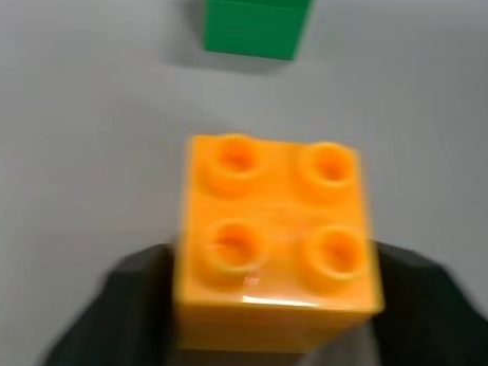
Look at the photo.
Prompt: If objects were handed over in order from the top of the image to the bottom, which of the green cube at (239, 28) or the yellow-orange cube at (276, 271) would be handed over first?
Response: the green cube

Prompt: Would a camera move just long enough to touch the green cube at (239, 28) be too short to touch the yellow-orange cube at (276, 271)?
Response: no

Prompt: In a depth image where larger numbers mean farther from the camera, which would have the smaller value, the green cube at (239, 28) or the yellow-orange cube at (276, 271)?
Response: the yellow-orange cube

